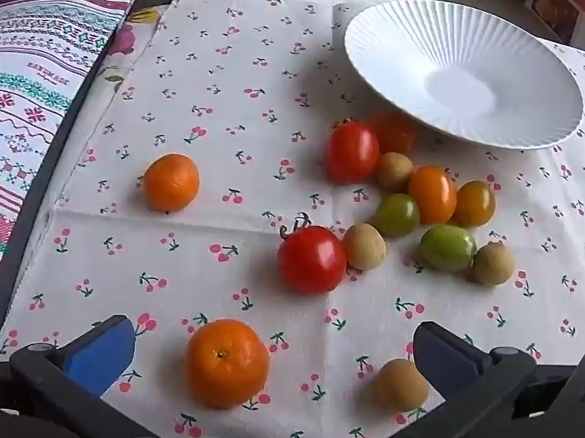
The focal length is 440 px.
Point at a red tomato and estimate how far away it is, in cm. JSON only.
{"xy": [311, 256], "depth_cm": 23.2}
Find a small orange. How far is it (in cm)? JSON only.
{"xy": [171, 180], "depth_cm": 26.9}
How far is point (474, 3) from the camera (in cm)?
117.5
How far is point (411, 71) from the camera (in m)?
0.353
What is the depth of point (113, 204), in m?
0.292
